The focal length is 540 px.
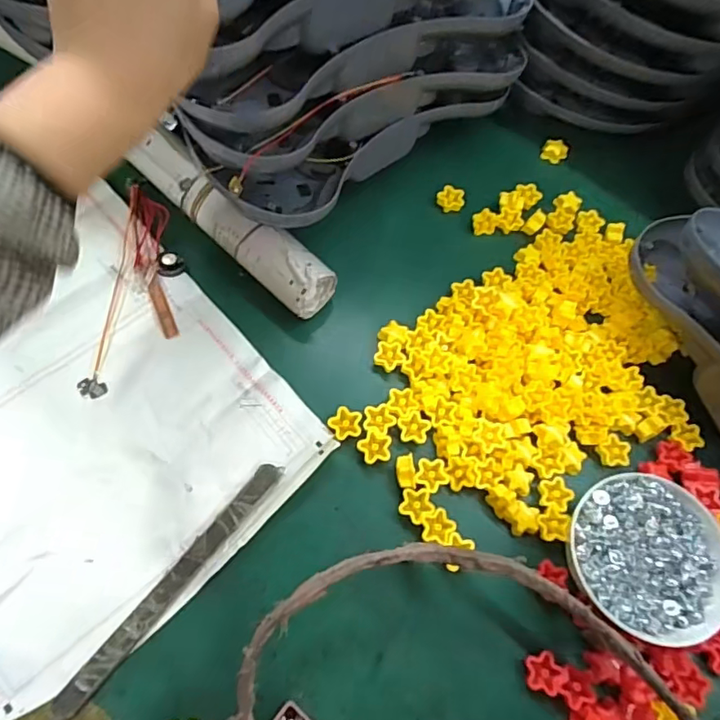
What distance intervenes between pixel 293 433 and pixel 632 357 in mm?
309

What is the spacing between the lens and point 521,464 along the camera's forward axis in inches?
16.81

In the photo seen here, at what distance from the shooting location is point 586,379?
0.468 m

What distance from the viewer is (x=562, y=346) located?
1.550 feet

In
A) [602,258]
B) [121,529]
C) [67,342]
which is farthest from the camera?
[602,258]

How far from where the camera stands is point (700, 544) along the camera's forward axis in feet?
1.244

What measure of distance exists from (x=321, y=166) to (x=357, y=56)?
94 millimetres

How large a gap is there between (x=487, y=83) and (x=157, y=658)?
1.806 ft

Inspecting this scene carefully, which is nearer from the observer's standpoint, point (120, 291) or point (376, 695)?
point (376, 695)

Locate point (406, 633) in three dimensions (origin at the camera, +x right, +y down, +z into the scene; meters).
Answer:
(0.033, 0.194, 0.382)

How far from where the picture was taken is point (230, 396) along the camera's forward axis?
438 mm

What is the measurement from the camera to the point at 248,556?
0.394m

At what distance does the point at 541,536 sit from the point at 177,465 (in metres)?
0.285

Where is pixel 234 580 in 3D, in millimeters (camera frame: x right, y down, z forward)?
(-90, 158, 385)

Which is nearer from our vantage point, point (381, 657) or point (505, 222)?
point (381, 657)

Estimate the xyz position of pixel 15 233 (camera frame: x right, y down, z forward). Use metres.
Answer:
(-0.136, -0.050, 0.211)

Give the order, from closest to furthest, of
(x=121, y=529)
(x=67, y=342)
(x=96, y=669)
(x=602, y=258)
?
(x=96, y=669) < (x=121, y=529) < (x=67, y=342) < (x=602, y=258)

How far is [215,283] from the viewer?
48.4 cm

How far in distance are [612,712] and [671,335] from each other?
1.018 feet

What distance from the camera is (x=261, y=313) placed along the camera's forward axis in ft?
1.564

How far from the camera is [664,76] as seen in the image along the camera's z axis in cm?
50.4

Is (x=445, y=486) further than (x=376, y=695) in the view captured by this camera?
Yes

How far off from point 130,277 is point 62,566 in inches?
9.39
